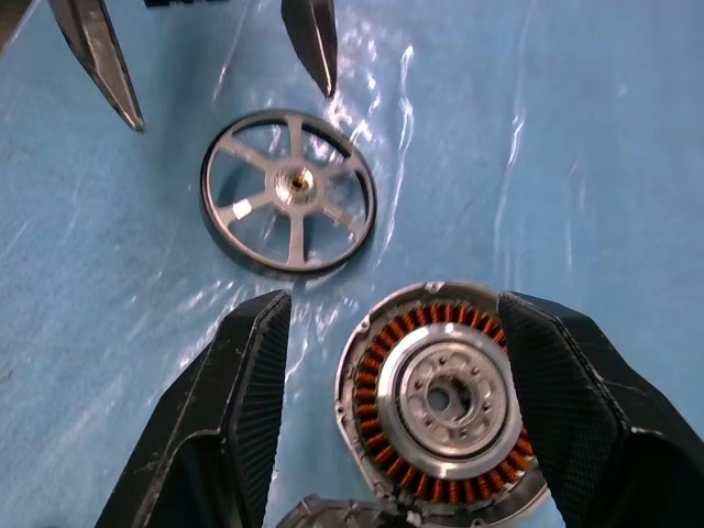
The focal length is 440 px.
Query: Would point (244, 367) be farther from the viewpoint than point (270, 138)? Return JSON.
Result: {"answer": false}
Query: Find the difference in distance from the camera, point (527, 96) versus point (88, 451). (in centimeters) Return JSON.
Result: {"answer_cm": 9.5}
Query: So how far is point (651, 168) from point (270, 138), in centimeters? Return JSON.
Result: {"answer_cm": 23.4}
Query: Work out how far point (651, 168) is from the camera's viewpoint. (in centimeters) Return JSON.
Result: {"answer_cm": 26.9}
